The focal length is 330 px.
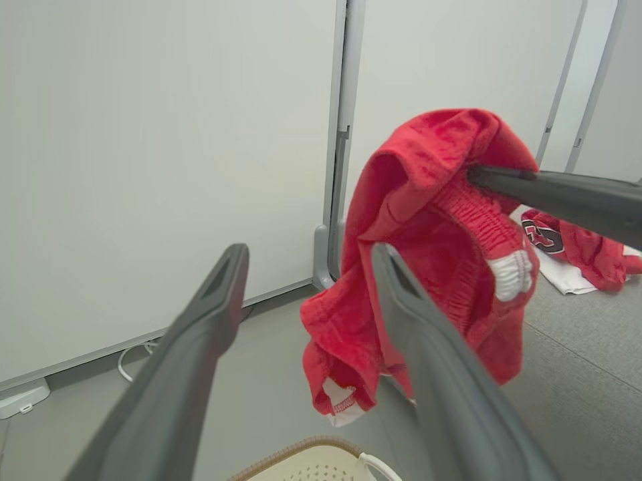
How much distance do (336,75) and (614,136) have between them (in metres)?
1.115

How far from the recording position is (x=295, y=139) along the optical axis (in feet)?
2.421

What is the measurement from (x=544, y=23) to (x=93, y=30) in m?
1.311

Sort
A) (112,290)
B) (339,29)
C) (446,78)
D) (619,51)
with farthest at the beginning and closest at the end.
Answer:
(619,51) → (446,78) → (339,29) → (112,290)

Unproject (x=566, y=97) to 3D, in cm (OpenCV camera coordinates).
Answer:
(96.5, -56.2, 123.5)

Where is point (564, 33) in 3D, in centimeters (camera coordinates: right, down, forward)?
(89.1, -75.8, 113.0)

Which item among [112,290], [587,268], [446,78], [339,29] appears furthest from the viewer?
[446,78]

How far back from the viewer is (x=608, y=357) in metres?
0.353

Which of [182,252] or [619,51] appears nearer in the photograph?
[182,252]

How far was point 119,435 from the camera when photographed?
0.174 ft

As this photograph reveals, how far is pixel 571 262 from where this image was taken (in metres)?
0.463

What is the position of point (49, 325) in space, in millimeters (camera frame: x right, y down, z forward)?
(-505, 160, 595)

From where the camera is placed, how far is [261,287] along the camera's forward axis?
855mm

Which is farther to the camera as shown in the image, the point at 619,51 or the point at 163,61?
the point at 619,51

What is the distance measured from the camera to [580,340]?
1.230ft

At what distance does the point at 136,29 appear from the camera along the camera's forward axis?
495 mm

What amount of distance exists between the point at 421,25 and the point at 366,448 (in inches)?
37.52

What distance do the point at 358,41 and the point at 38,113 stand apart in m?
0.628

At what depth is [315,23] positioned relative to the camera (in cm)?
65.4

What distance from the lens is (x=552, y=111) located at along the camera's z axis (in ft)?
4.281

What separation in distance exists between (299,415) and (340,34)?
2.647ft

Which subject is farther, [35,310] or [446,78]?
[446,78]

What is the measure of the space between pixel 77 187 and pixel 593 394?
0.773 m
